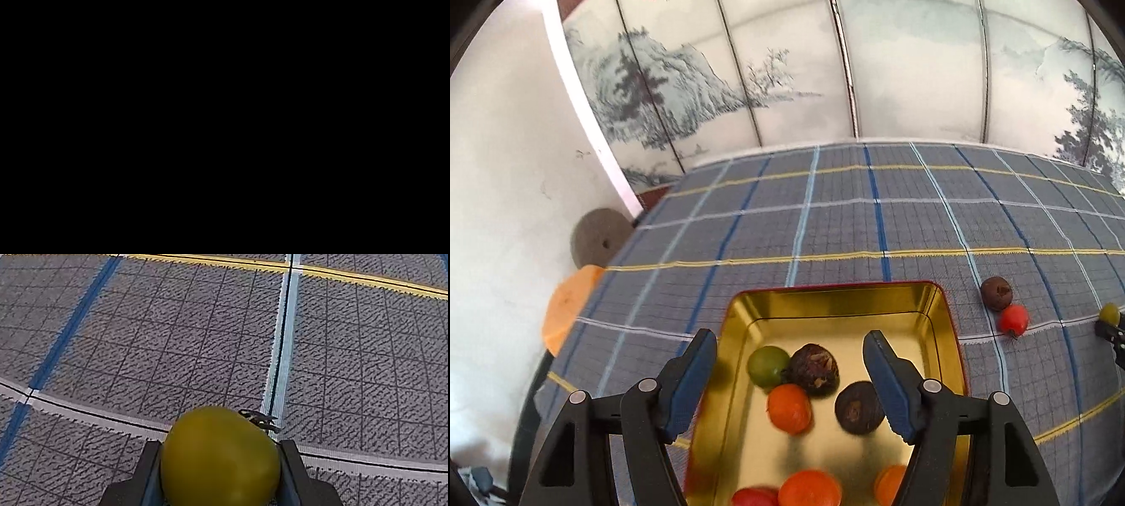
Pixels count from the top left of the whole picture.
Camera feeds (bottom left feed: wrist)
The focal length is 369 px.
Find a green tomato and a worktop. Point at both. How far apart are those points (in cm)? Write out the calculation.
Green tomato: at (220, 474), depth ≈ 9.3 cm
Worktop: at (342, 336), depth ≈ 16.3 cm
Offset across the image ≈ 6.9 cm
Depth offset = 16.3 − 9.3 = 7.0 cm
Distance = √(offset across the image² + depth offset²) = √(6.9² + 7.0²) = 9.8 cm
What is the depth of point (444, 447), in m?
0.124
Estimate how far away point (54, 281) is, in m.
0.200
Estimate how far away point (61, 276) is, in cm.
20.3
